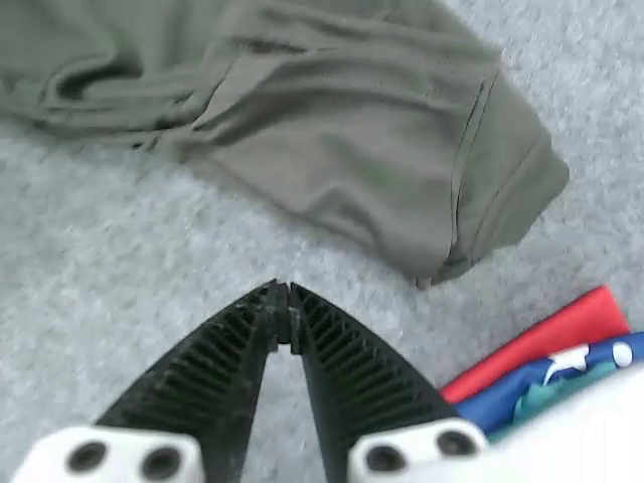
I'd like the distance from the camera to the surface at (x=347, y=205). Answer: Approx. 22.8 centimetres
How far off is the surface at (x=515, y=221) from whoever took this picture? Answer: Approx. 24.2 centimetres
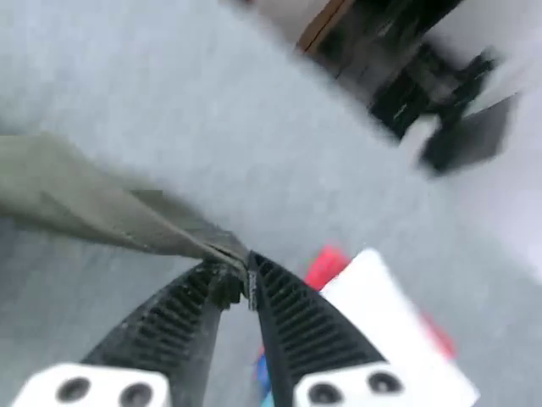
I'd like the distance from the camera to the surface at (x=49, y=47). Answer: Approx. 34.5 centimetres
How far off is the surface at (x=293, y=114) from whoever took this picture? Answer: Approx. 40.0 centimetres
